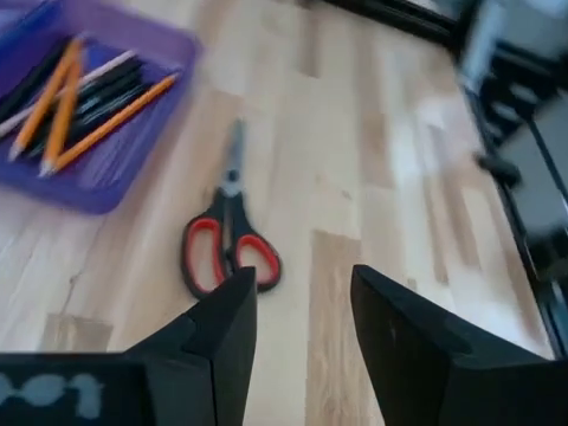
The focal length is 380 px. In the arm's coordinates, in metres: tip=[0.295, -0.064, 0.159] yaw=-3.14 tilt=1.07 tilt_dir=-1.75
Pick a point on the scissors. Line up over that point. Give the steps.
Scissors: pixel (230, 237)
Where the gripper would land: (205, 414)
Error right in the picture ~ 0.002 m
Error up in the picture ~ 0.124 m
Picture right, in the arm's axes = (cos(yaw), sin(yaw)) = (cos(-3.14), sin(-3.14)) = (-1.000, -0.002)
Picture up, in the arm's axes = (-sin(yaw), cos(yaw)) = (0.002, -1.000)
Move = error right * picture right + error up * picture up = 0.002 * (-1.000, -0.002) + 0.124 * (0.002, -1.000) = (-0.002, -0.124) m
Target = tip + move = (0.295, -0.064) + (-0.002, -0.124) = (0.293, -0.188) m
Length of the move = sqrt((-0.002)**2 + (-0.124)**2) = 0.124 m
Lined up before the move (within 0.02 m)? 0.124 >= 0.02, so no
